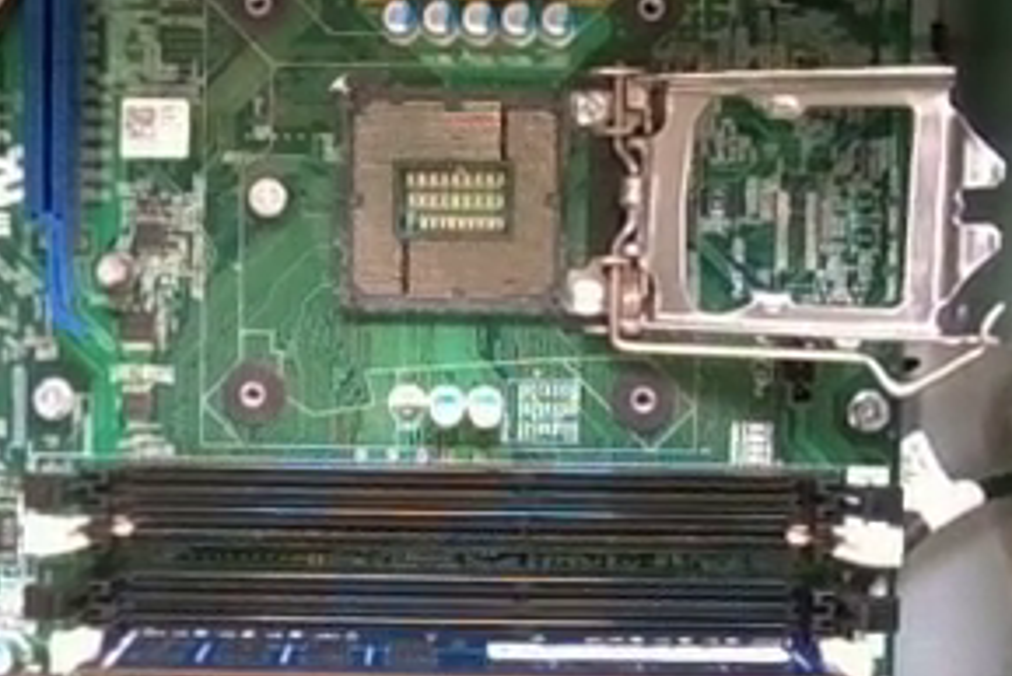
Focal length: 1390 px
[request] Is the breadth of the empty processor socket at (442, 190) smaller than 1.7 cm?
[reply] no
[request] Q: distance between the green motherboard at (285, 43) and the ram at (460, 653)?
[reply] Best guess: 12.0 cm.
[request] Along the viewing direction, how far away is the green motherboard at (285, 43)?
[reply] Estimated at 26.8 cm.
